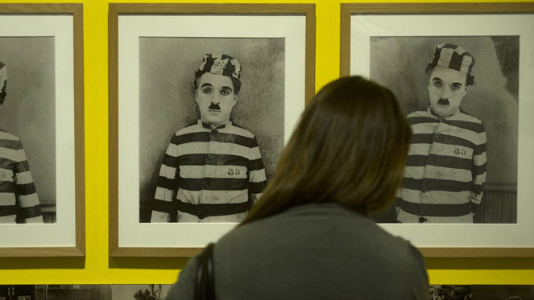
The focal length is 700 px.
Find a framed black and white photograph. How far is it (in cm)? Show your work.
Pixel: (198, 117)
Edge pixels: (138, 255), (246, 6)
Span in pixels = √((246 − 138)² + (255 − 6)²) = 271 px
Actual span ≈ 66.6 cm
Distance = focal length × actual span / span in pixels = 700 × 66.6 / 271 = 172.0 cm
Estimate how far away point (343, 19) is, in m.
1.710
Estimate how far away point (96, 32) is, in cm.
172.4
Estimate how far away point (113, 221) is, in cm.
172.6
